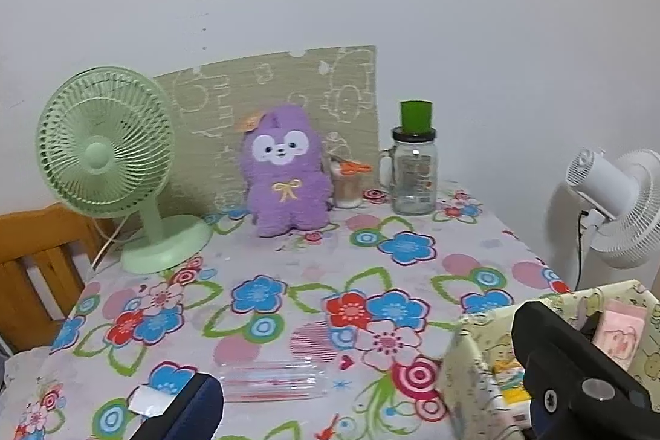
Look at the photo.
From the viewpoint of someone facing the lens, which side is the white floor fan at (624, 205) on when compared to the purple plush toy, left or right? Left
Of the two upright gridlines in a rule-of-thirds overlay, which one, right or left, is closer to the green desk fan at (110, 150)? Left
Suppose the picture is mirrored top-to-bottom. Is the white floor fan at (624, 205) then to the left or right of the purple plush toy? Right
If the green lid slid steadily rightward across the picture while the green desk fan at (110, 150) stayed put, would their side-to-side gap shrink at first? No
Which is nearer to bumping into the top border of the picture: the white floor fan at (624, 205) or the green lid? The green lid
